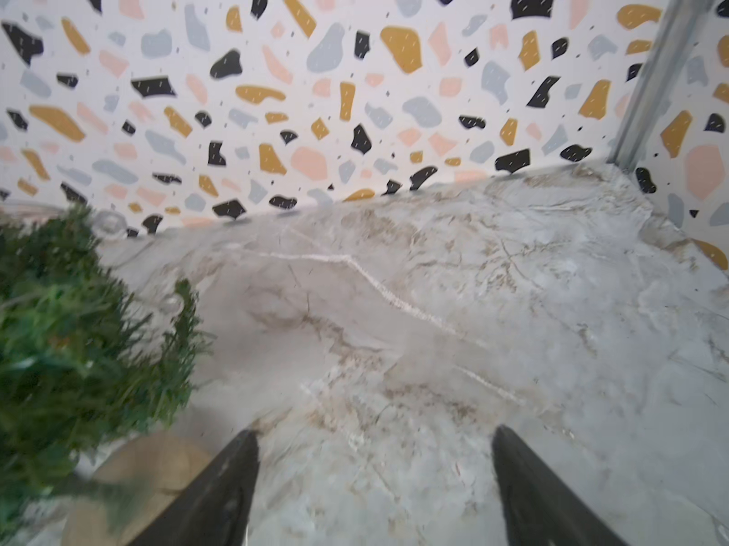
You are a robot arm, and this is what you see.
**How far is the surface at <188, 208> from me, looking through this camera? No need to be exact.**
56 centimetres

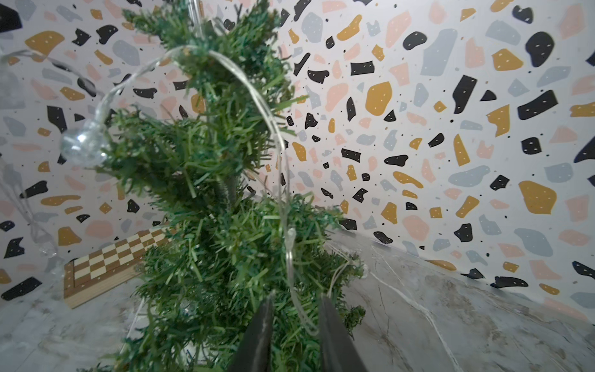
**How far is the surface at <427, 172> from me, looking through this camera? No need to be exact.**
46 centimetres

